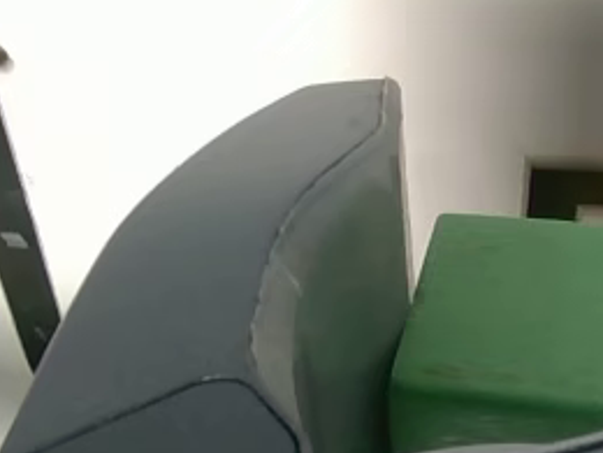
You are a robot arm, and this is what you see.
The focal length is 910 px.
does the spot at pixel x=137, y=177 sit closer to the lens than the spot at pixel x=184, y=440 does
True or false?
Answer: False.
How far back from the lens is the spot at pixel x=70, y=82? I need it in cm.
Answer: ~29.3 cm.
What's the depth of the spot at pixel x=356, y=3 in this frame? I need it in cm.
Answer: ~26.1 cm.
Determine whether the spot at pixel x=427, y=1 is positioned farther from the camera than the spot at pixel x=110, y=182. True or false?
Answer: False.
